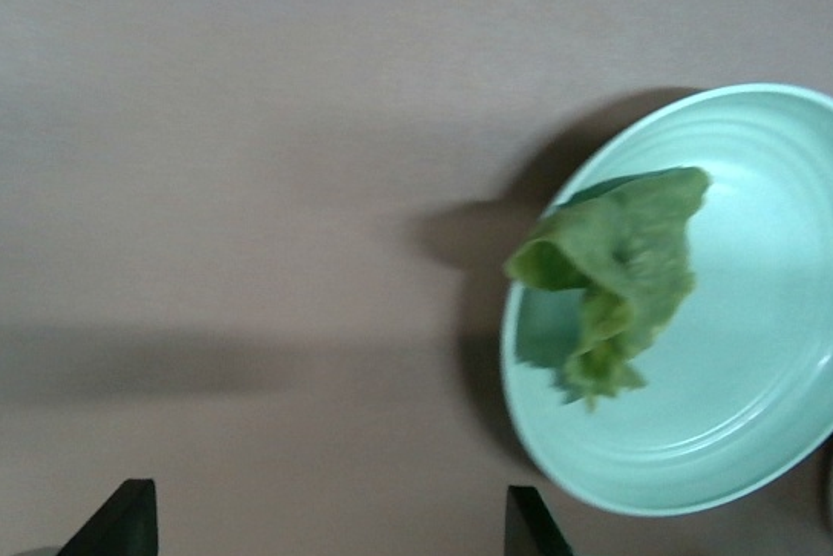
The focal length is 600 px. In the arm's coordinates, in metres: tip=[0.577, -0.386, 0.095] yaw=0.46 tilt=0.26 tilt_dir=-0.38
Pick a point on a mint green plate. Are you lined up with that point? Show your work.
Mint green plate: at (751, 366)
Going straight down, the gripper lands at: (306, 377)
Offset right in the picture ~ 0.213 m
Offset up in the picture ~ -0.014 m
Picture right, in the arm's axes = (cos(yaw), sin(yaw)) = (cos(0.46), sin(0.46)) = (0.896, 0.444)
Picture up, in the arm's axes = (-sin(yaw), cos(yaw)) = (-0.444, 0.896)
Move = offset right * picture right + offset up * picture up = 0.213 * (0.896, 0.444) + (-0.014) * (-0.444, 0.896) = (0.197, 0.082) m
Target = tip + move = (0.577, -0.386) + (0.197, 0.082) = (0.774, -0.304) m
Distance to move = sqrt(0.197**2 + 0.082**2) = 0.213 m
Lined up (within 0.02 m)? 0.213 >= 0.02, so no
